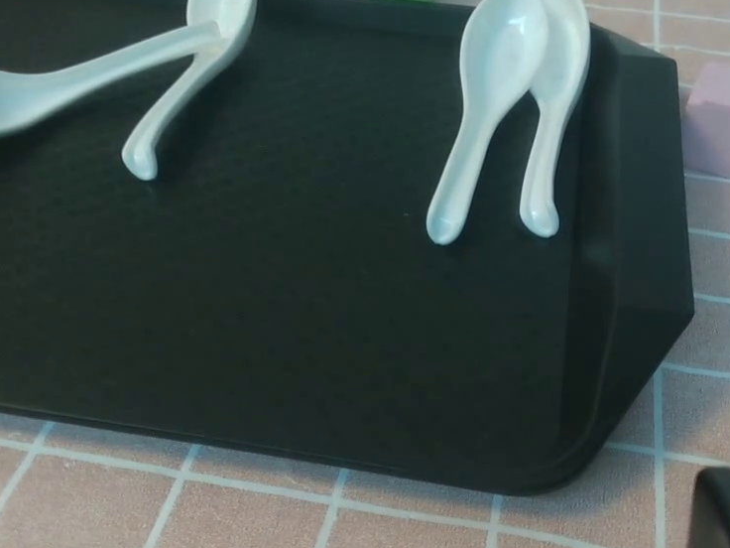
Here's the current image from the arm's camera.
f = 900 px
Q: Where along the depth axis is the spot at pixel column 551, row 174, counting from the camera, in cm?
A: Maybe 35.8 centimetres.
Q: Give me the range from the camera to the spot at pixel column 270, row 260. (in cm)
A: Its depth is about 34.1 centimetres.
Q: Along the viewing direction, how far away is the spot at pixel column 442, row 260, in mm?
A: 341 millimetres, roughly.
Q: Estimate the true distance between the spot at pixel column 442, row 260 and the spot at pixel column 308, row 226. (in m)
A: About 0.055 metres, straight-line.
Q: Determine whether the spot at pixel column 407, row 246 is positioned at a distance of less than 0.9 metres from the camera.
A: yes
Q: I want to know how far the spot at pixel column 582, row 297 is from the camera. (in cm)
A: About 31.3 centimetres from the camera.
